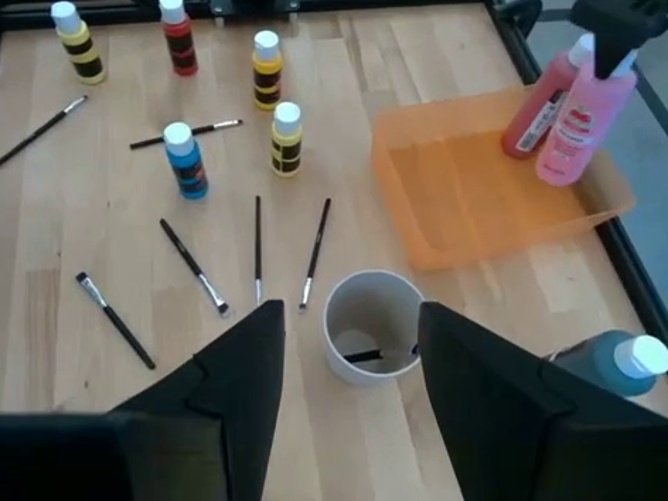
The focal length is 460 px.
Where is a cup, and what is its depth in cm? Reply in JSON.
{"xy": [370, 317], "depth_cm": 44.3}
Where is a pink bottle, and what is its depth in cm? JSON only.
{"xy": [596, 98], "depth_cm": 44.0}
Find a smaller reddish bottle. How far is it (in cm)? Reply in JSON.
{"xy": [176, 20], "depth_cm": 54.3}
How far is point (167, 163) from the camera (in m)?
0.554
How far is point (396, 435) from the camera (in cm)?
44.0
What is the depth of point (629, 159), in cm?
171.1
